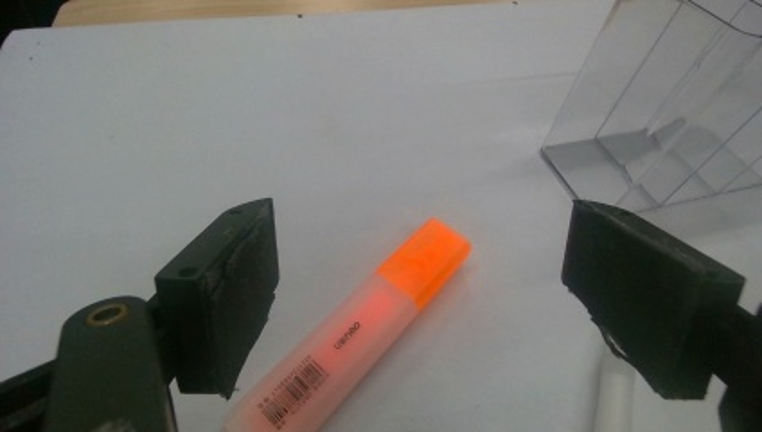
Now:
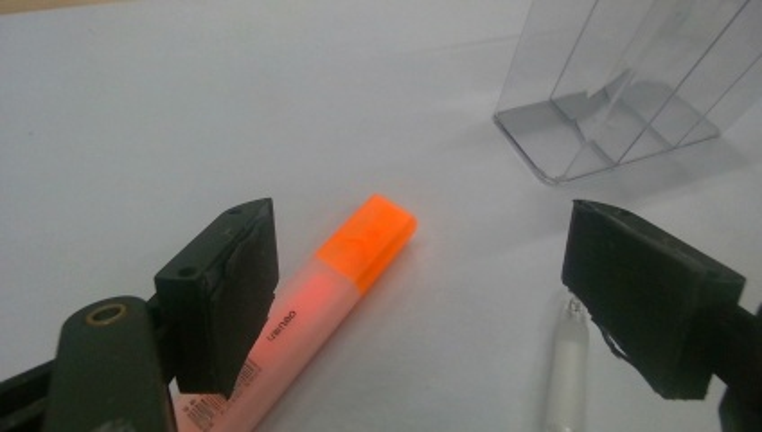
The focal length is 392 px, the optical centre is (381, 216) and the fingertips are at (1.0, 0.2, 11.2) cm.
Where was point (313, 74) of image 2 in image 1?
[367, 98]
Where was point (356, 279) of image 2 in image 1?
[416, 297]
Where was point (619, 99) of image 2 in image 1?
[671, 148]
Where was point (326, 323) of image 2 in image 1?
[386, 335]
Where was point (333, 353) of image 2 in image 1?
[389, 365]
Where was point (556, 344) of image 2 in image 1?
[602, 375]
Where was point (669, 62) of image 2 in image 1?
[723, 115]
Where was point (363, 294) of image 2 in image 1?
[420, 311]
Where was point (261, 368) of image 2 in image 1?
[328, 373]
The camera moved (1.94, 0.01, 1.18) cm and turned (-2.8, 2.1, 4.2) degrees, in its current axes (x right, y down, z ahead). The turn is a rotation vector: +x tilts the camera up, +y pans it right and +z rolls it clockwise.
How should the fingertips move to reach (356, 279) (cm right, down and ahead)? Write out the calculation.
Same point in image 1: (416, 297)
Lens distortion: small
Without the rotation = (416, 297) rotated by (2.8, -2.1, -4.2) degrees = (406, 275)
Parallax in x = 406 − 356 = 50 px
Pixels from centre = 406 − 381 = 25 px
Depth = (focal length × move right − pixels from centre × move ahead) ÷ parallax = (392 × 1.94 − 25 × 1.18) ÷ 50 = (760.48 − 29.5) ÷ 50 = 730.98 ÷ 50 = 14.6 cm
Right of the camera = (x − centre x) × depth ÷ focal length = (356 − 381) × 14.6 ÷ 392 = -0.9 cm
Down from the camera = (y − centre y) × depth ÷ focal length = (279 − 216) × 14.6 ÷ 392 = 2.3 cm
From the fingertips = (right, down, depth) − fingertips = (-0.9, 2.3, 14.6) − (1.0, 0.2, 11.2) = (-1.9, 2.1, 3.4) cm
Would the fingertips close on that exact spot? no
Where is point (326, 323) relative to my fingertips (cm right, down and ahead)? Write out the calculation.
Same point in image 1: (386, 335)
Lens distortion: small
Without the rotation = (386, 335) rotated by (2.8, -2.1, -4.2) degrees = (380, 314)
Parallax in x = 380 − 326 = 54 px
Pixels from centre = 380 − 381 = -1 px
Depth = (focal length × move right − pixels from centre × move ahead) ÷ parallax = (392 × 1.94 − (-1) × 1.18) ÷ 54 = (760.48 − (-1.18)) ÷ 54 = 761.66 ÷ 54 = 14.1 cm
Right of the camera = (x − centre x) × depth ÷ focal length = (326 − 381) × 14.1 ÷ 392 = -2.0 cm
Down from the camera = (y − centre y) × depth ÷ focal length = (323 − 216) × 14.1 ÷ 392 = 3.8 cm
From the fingertips = (right, down, depth) − fingertips = (-2.0, 3.8, 14.1) − (1.0, 0.2, 11.2) = (-3.0, 3.6, 2.9) cm
Would the fingertips close on that exact spot? no
